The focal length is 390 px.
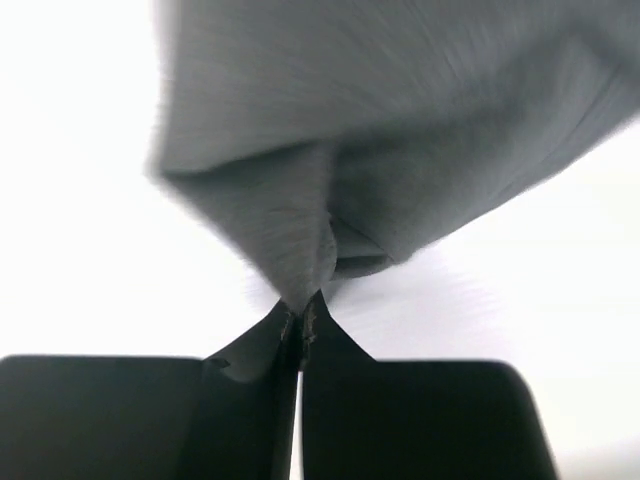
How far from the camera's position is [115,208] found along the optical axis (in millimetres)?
167

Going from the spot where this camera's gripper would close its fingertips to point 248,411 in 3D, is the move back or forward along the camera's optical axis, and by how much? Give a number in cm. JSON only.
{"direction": "back", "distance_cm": 10.1}

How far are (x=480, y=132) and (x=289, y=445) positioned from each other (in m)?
0.159

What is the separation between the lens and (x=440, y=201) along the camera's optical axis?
0.611 feet

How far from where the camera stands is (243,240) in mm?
181

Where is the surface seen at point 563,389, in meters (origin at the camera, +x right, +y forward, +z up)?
(0.155, 0.248, -0.093)

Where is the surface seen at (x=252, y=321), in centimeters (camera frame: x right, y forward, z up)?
(-3.5, 20.1, -4.0)

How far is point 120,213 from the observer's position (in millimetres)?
169

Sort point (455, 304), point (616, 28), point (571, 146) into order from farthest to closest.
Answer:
point (455, 304) → point (571, 146) → point (616, 28)

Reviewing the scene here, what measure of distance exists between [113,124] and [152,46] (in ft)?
0.110

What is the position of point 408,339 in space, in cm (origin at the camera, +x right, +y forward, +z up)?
(4.9, 21.6, -5.3)

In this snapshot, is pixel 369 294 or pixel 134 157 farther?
pixel 369 294

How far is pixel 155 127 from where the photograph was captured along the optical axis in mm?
162

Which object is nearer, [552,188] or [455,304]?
[552,188]

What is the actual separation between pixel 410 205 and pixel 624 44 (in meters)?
0.106

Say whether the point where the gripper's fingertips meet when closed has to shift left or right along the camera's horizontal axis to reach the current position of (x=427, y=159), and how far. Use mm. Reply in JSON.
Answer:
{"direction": "right", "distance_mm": 55}

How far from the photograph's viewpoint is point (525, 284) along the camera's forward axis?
0.679 ft

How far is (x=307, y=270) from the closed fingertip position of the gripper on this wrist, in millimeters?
20

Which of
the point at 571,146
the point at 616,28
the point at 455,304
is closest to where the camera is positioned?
the point at 616,28

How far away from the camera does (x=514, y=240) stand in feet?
0.636

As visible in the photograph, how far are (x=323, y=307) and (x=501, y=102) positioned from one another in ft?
0.408

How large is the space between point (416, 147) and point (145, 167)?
118 millimetres

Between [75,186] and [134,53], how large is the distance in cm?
6.0

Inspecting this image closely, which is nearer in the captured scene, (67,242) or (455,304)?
(67,242)

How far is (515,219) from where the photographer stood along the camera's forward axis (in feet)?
0.619

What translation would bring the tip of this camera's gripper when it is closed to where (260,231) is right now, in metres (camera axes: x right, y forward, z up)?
(-0.021, 0.032, 0.022)

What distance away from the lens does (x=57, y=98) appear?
0.146 meters
